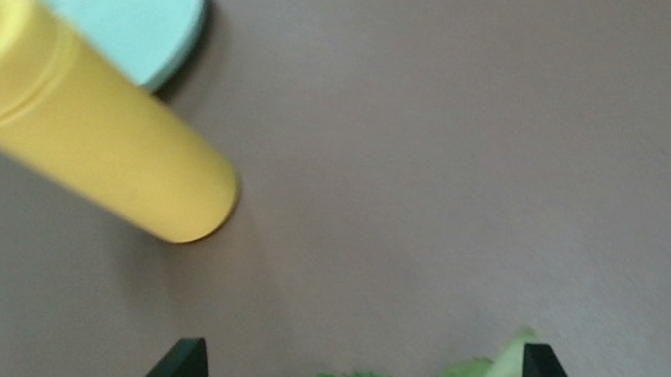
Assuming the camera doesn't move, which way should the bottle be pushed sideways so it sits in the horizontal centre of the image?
right

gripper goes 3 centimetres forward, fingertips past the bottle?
no

